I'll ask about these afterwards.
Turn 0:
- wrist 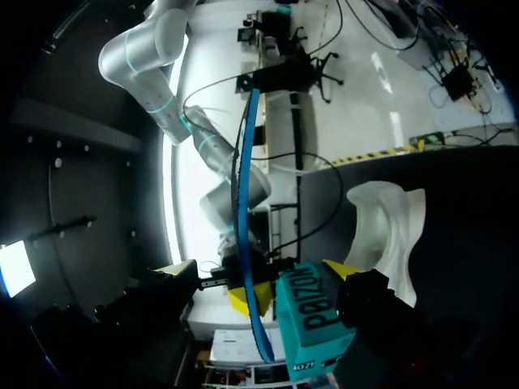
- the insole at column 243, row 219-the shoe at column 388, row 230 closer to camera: The insole
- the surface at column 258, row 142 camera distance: 272.8cm
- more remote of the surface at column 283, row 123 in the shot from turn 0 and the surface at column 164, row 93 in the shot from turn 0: The surface at column 283, row 123 in the shot from turn 0
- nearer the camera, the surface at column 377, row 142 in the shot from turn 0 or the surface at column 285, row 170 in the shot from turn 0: The surface at column 377, row 142 in the shot from turn 0
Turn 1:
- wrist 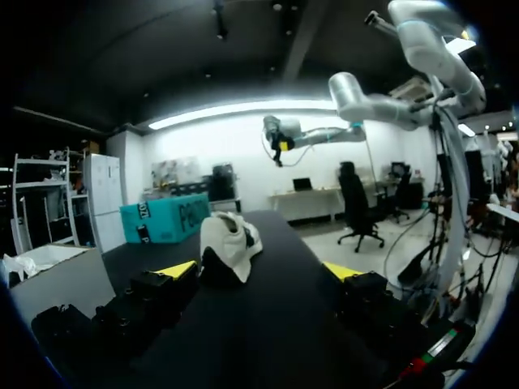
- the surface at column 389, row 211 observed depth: 270.5cm
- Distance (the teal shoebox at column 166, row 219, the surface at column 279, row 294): 46.8cm
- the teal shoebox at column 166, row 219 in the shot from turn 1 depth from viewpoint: 52.9cm
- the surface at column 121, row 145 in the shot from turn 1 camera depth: 266.3cm
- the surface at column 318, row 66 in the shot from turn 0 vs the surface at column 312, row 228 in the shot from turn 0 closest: The surface at column 312, row 228 in the shot from turn 0
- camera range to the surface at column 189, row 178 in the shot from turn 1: 327.6cm
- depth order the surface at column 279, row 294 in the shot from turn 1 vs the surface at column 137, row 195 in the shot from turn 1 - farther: The surface at column 137, row 195 in the shot from turn 1
